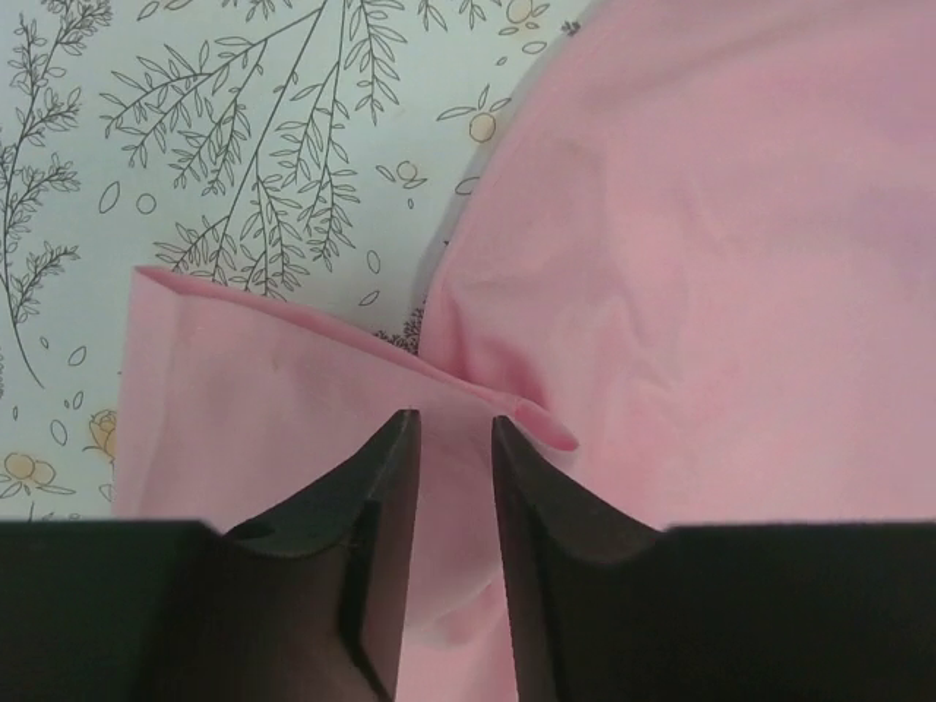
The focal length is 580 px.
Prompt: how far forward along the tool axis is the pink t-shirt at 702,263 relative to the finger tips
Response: 6.2 cm

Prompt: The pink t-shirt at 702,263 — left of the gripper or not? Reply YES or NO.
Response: NO

